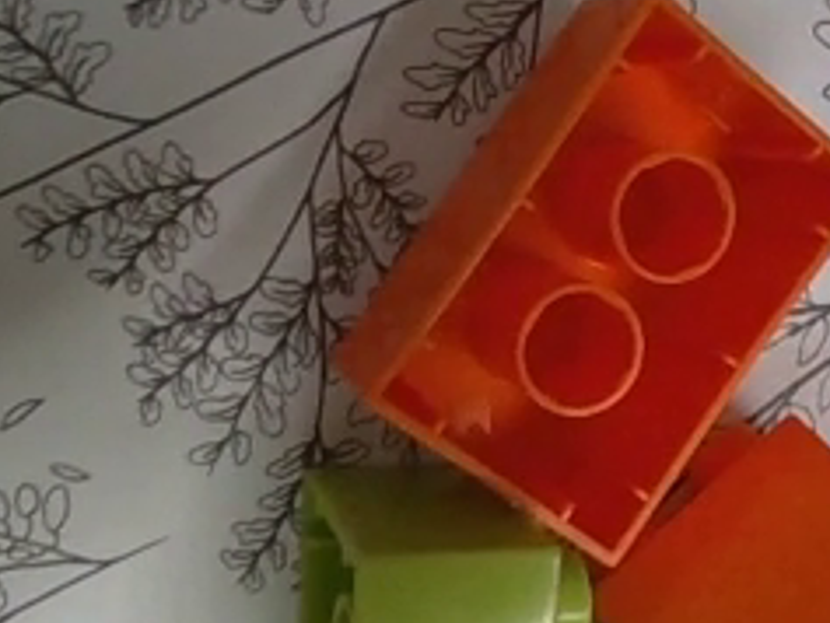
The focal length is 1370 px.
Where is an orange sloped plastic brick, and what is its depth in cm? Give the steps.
Pixel: (642, 215)
Endpoints: (469, 467), (743, 64)
Span in the image = √((743 − 469)² + (467 − 64)²) = 487 px
Physical span ≈ 4.7 cm
Depth = focal length × physical span / span in the image = 1370 × 4.7 / 487 = 13.2 cm
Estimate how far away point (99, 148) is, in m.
0.14
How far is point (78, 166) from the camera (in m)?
0.14
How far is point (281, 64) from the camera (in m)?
0.14
